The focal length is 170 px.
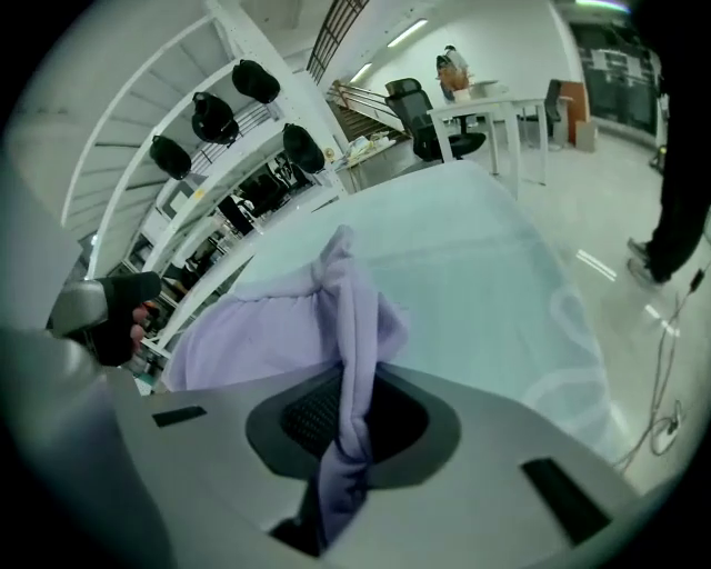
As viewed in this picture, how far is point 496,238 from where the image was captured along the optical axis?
0.437 feet

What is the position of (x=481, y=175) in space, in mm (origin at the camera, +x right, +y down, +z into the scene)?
(200, -172, 207)

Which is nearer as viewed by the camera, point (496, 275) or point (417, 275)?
point (496, 275)

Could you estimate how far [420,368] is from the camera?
0.327 feet

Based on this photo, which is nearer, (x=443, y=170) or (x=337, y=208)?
(x=443, y=170)

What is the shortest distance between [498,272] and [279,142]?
4.050 feet

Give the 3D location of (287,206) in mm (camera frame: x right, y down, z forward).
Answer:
(-535, -566, 1149)

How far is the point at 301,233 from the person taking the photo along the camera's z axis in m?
0.39

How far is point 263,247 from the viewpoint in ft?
1.61

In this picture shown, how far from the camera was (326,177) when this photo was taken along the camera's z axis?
31.08 inches

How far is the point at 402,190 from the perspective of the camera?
288 millimetres

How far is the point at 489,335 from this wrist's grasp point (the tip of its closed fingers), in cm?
9.6

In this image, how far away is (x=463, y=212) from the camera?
17.6 centimetres

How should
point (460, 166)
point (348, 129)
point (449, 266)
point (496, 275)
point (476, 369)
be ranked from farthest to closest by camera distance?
1. point (348, 129)
2. point (460, 166)
3. point (449, 266)
4. point (496, 275)
5. point (476, 369)

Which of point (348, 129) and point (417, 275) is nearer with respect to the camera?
point (417, 275)

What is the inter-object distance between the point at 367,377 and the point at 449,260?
12.4 centimetres

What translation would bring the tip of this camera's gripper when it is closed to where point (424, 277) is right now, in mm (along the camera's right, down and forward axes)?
(68, -56, 40)

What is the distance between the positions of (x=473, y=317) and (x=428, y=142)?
159.5 centimetres

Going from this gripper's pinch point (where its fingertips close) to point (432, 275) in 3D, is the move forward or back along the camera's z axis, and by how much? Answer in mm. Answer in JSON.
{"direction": "forward", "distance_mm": 37}

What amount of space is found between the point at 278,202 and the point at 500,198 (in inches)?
79.17

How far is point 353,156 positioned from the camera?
0.83 metres

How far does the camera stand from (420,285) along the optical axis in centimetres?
14.4

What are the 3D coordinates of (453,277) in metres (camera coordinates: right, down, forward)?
(0.082, -0.003, 0.133)

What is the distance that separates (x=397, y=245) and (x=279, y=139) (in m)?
1.02

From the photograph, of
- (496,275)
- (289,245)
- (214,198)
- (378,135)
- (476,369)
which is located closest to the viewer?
(476,369)

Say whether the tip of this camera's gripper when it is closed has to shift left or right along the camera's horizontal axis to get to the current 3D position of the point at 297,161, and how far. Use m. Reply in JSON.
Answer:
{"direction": "left", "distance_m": 0.272}

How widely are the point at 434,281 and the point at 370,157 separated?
36.58 inches
